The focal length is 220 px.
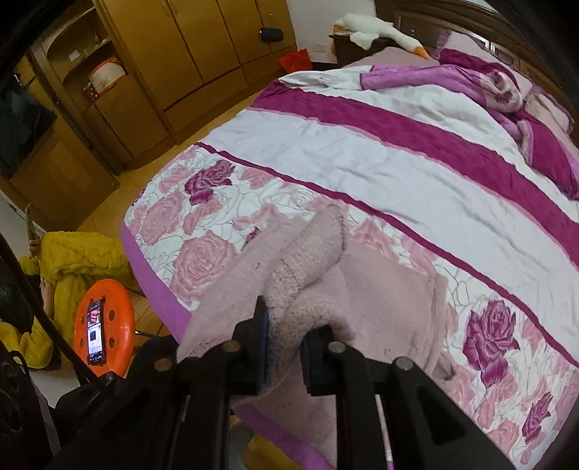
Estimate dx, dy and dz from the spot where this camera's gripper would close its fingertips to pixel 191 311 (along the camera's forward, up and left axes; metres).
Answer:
(0.166, -0.058, 0.127)

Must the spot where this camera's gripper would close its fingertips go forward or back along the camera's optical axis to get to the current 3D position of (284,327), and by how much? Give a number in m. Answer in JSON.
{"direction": "back", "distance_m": 0.032}

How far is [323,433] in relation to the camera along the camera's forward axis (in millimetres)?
172

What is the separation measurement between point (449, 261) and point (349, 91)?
58.5cm

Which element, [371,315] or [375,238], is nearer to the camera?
[371,315]

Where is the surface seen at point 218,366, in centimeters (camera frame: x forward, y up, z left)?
(6.7, -4.2, 2.1)

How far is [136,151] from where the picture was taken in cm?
137.7

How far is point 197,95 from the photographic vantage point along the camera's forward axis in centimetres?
135.9

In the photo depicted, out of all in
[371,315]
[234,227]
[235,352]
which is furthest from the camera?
[234,227]

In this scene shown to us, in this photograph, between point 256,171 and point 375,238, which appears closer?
point 375,238

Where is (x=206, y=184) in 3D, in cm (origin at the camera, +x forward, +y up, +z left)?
(42.4, 12.6, 14.8)

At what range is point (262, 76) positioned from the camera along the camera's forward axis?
1.632m

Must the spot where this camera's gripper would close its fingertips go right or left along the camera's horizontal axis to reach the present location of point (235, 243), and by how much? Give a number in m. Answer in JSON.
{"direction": "left", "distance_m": 0.067}

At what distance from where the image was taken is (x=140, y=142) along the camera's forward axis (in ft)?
4.442

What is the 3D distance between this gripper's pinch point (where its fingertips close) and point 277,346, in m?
0.035

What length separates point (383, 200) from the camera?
31.7cm

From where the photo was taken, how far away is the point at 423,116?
41.7 centimetres

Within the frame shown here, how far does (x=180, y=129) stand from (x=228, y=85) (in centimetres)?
55.3

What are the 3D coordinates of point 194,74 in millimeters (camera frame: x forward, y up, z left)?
(1221, 1312, 640)

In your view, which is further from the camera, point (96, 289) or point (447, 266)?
point (96, 289)

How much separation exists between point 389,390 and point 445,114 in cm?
66.0

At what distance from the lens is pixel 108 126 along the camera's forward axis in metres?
1.081

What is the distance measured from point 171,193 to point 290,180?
26.7cm

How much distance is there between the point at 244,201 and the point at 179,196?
166mm

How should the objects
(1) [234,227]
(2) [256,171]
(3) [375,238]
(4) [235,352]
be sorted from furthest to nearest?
(2) [256,171] → (1) [234,227] → (3) [375,238] → (4) [235,352]

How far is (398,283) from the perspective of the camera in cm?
24.6

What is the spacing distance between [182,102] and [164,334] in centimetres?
157.4
